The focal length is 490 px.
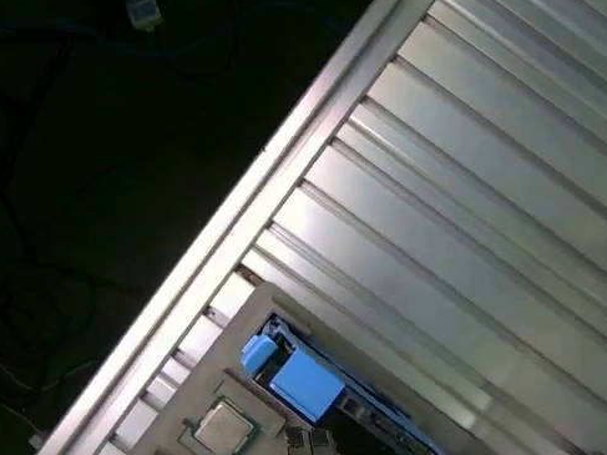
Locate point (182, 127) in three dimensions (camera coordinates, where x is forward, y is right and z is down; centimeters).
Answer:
(121.5, -29.8, -24.4)

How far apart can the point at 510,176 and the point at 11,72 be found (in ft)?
4.058

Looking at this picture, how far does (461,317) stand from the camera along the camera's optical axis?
1.221 feet

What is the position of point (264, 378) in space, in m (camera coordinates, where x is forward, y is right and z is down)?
(0.209, -0.017, 0.065)

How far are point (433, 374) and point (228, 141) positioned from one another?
3.123ft

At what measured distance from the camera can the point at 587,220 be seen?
384 millimetres

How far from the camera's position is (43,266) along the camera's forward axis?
116.4 centimetres

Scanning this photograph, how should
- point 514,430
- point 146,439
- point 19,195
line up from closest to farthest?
1. point 146,439
2. point 514,430
3. point 19,195

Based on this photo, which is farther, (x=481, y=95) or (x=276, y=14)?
(x=276, y=14)

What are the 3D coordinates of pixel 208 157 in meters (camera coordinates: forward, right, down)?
(1.211, -0.233, -0.170)

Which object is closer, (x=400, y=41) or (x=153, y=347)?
(x=153, y=347)

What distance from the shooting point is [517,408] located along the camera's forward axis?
0.368 m

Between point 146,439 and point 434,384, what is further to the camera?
point 434,384

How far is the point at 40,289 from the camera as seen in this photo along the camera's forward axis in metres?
1.159

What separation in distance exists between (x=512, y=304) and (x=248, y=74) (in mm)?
1012

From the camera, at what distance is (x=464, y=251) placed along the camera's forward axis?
0.377 m

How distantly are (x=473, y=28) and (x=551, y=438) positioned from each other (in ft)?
1.038

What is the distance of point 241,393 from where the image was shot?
0.339 metres

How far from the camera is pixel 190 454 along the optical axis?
336mm

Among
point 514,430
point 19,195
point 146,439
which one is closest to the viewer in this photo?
point 146,439

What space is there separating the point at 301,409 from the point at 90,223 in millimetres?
1108

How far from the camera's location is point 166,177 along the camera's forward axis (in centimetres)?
120.0

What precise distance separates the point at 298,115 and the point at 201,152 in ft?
2.867
